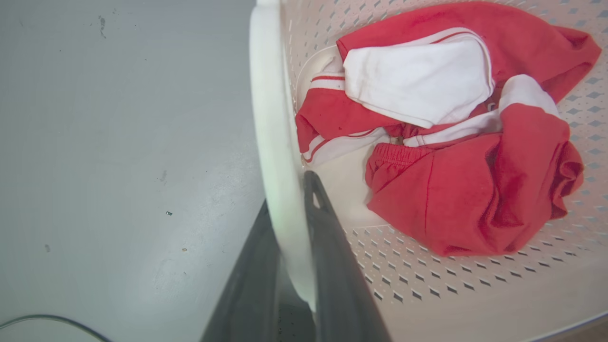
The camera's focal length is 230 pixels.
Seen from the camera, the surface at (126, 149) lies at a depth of 13.0 in.
